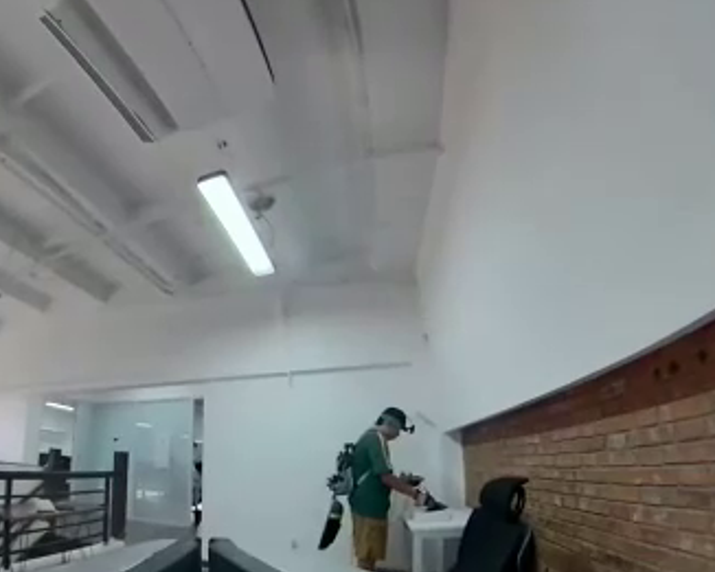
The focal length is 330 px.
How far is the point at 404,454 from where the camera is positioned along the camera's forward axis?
9.833 feet

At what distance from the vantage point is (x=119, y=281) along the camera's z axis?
147.25 inches

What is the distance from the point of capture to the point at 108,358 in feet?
11.432

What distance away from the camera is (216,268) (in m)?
3.721

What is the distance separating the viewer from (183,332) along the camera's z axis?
366.3 centimetres

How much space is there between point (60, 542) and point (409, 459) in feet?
12.641

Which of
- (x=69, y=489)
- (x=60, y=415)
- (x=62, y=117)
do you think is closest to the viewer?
(x=62, y=117)

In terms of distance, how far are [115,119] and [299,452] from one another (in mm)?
3363

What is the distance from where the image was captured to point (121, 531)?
96.12 inches

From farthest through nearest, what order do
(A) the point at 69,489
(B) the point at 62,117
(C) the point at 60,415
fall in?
(C) the point at 60,415, (A) the point at 69,489, (B) the point at 62,117

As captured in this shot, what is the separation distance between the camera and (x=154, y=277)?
133.97 inches

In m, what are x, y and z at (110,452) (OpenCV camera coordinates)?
(-3.086, 2.113, 3.067)

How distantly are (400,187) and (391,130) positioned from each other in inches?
23.02

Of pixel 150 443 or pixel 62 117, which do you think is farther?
pixel 150 443

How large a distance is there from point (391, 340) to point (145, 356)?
117.43 inches

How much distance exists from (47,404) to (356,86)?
525.1 cm

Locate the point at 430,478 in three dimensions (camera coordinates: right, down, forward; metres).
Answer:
(0.787, 1.683, 2.873)

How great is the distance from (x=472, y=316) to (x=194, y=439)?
3140 mm

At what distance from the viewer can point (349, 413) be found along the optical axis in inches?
128.40

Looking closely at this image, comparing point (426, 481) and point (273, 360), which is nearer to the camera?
point (426, 481)

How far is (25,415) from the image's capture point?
2.769 metres

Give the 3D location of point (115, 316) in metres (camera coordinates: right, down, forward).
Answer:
(-3.297, 0.280, 3.777)

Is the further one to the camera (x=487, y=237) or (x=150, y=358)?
(x=150, y=358)
